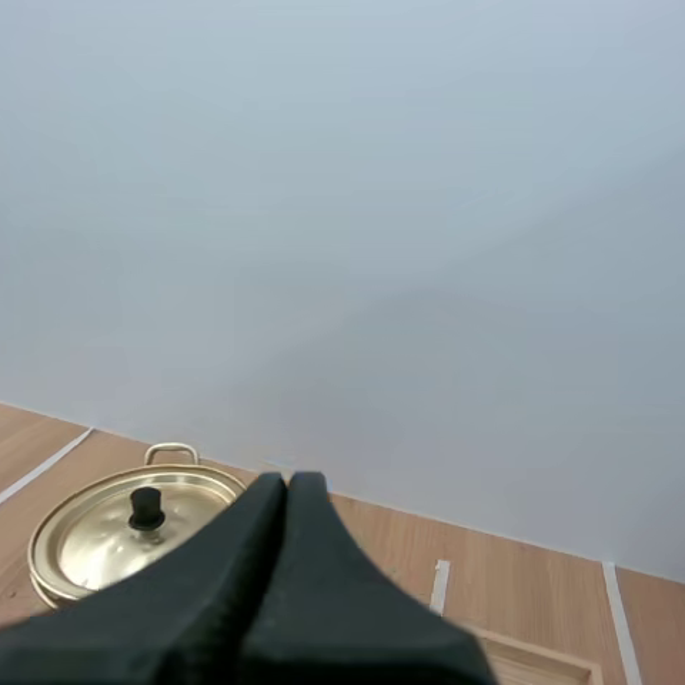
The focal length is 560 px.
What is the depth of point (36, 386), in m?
0.693
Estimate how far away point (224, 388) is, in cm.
61.7
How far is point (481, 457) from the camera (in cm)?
56.3
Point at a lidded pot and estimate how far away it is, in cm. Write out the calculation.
Location: (136, 528)
Edges: (31, 577), (212, 468)
Span in pixels = sqrt((212 - 31)^2 + (577 - 468)^2) = 211 px
Real span ≈ 16.5 cm
Depth = focal length * real span / span in pixels = 560 * 16.5 / 211 = 43.8 cm
